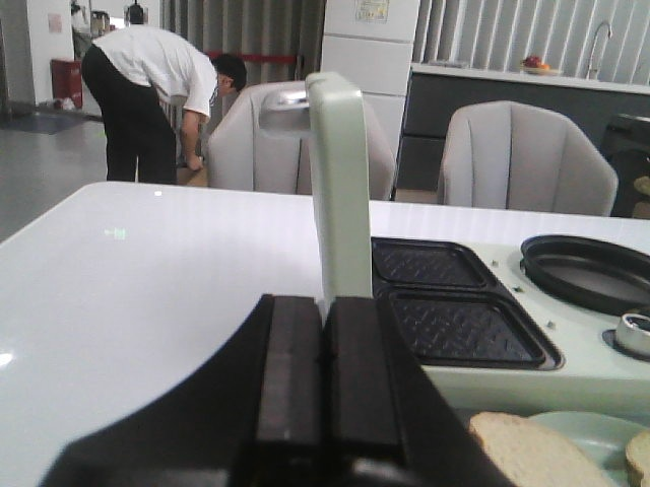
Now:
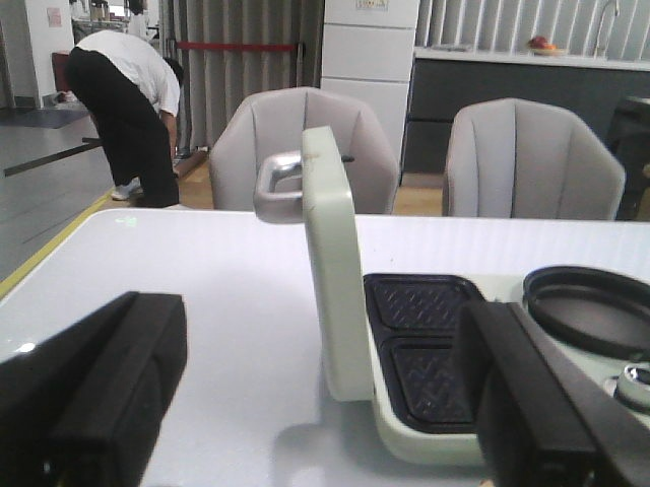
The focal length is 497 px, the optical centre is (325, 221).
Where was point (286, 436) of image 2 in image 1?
hidden
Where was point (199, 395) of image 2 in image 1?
[188, 342]
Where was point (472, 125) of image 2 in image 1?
[468, 124]
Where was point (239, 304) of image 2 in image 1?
[231, 268]
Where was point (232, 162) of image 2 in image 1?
[227, 152]
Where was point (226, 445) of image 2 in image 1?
hidden
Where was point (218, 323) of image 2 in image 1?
[210, 282]
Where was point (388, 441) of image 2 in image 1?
hidden
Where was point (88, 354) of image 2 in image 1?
on the gripper
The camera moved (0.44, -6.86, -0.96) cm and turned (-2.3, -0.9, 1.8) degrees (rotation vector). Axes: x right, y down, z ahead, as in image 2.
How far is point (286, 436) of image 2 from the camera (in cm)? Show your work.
In image 1: hidden, so can't triangulate
Depth by eye ≈ 43.2 cm
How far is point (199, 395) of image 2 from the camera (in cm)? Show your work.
In image 1: (188, 342)
Lens distortion: small
With the camera's turn undone = (188, 342) rotated by (2.3, 0.9, -1.8) degrees = (201, 325)
Parallax in y = 325 - 395 = -70 px
Pixels from centre = 325 - 221 = 104 px
Depth = (focal length * move down - pixels from centre * move ahead) / parallax = (497 * (-6.86) - 104 * (-0.96)) / (-70) = (-3409.42 - (-99.84)) / (-70) = -3309.58 / (-70) = 47.3 cm
